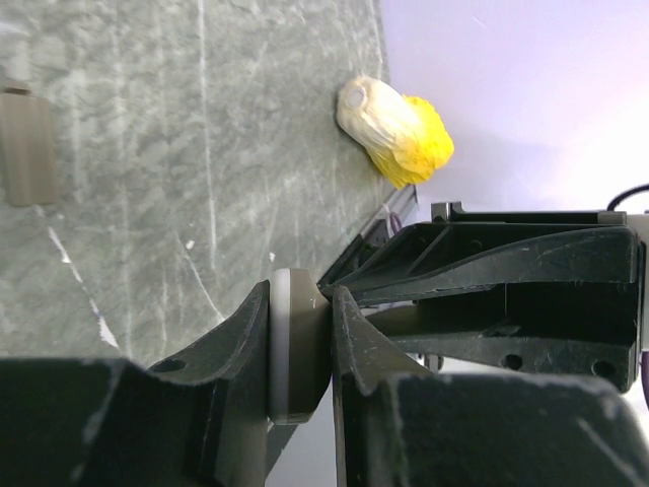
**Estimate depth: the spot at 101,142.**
about 245mm

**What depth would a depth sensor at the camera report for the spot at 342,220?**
about 536mm

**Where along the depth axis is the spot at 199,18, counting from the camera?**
about 308mm

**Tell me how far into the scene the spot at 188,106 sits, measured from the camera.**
about 302mm

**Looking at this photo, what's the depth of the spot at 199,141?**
about 313mm

